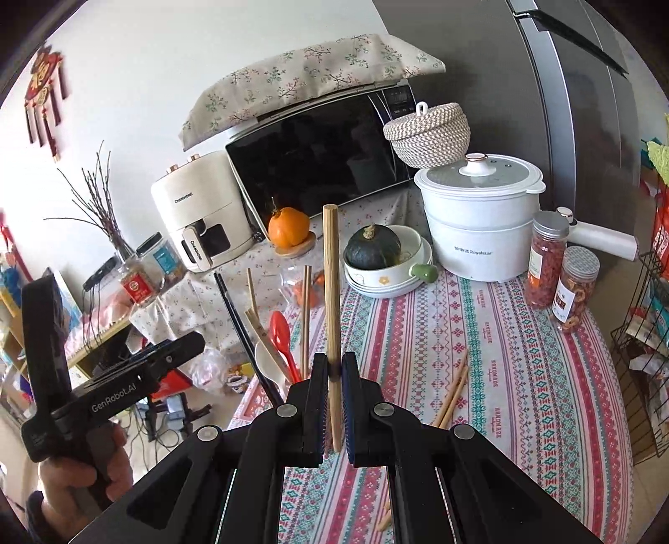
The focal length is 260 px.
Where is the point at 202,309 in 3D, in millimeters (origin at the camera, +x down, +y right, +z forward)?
(40, -371, 645)

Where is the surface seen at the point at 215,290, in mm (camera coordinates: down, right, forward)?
(-11, -324, 640)

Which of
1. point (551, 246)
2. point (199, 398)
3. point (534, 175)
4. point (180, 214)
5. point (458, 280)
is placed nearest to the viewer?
point (551, 246)

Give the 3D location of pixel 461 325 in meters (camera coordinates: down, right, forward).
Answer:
(0.048, 0.192, 0.361)

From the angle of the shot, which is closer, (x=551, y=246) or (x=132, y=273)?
(x=551, y=246)

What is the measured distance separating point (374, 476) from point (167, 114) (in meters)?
1.050

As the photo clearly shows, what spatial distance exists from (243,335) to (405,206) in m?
0.540

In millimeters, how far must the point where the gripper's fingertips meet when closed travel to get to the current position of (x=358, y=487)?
216

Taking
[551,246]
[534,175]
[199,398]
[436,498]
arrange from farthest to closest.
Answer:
[199,398], [534,175], [551,246], [436,498]

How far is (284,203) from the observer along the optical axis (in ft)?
1.781

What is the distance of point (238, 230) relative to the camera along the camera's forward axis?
62.3 cm

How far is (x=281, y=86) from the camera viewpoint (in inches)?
14.97

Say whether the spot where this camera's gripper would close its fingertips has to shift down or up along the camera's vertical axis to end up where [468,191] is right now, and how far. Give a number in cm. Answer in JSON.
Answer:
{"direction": "up", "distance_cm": 17.8}

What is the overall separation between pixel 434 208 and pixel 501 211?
0.374ft

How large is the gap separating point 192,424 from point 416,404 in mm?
783

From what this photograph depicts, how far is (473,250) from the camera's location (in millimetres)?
362

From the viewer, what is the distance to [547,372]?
0.244 m

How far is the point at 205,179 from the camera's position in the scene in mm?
522

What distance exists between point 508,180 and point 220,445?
1.443ft

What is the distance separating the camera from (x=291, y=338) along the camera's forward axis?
466 mm

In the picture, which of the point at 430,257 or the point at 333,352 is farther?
the point at 430,257

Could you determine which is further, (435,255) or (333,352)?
(435,255)

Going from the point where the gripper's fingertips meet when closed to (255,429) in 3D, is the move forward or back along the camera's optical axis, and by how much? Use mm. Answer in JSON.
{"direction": "back", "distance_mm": 62}

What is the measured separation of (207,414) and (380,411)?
861mm

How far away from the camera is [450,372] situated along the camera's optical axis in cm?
31.3

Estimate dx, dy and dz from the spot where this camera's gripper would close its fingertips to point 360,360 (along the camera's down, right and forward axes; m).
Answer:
(0.063, 0.035, 0.253)

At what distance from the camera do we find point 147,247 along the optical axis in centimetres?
58.0
